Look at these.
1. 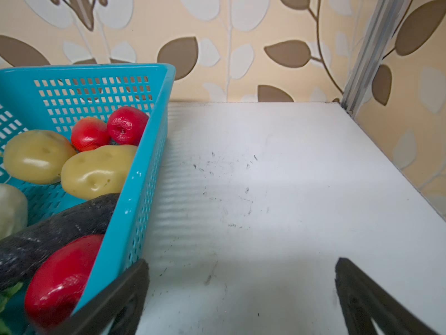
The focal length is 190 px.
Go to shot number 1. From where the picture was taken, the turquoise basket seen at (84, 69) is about 0.312 m away.
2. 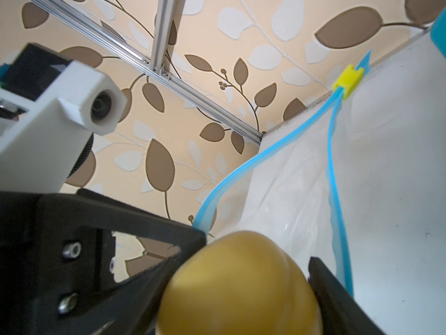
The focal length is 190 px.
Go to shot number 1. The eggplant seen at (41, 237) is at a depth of 0.162 m.
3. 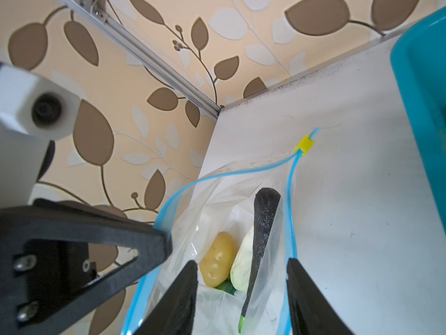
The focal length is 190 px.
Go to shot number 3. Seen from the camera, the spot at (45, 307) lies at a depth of 0.108 m.
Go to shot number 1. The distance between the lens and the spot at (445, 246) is 0.186 m.
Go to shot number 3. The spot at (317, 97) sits 0.359 m from the camera.
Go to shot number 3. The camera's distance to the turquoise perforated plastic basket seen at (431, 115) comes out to 0.135 m.
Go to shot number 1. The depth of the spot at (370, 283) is 0.062 m.
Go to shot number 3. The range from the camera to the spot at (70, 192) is 0.478 m.
